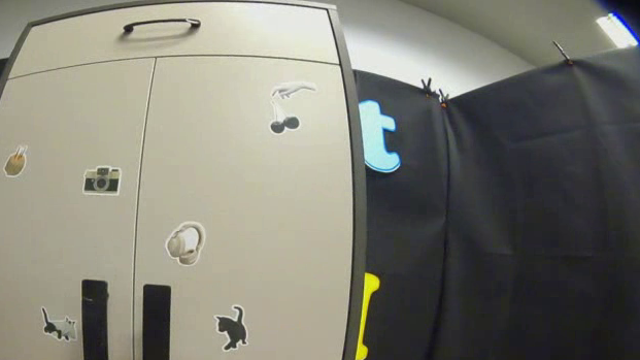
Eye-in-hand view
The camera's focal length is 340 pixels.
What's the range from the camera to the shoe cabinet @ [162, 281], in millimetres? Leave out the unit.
323
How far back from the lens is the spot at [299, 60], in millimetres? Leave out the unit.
463
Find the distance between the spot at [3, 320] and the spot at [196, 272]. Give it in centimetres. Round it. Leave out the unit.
29
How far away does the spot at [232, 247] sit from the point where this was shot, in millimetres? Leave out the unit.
356
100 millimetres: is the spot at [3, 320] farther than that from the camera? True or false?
true
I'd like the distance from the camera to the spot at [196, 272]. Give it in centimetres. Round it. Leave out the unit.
34
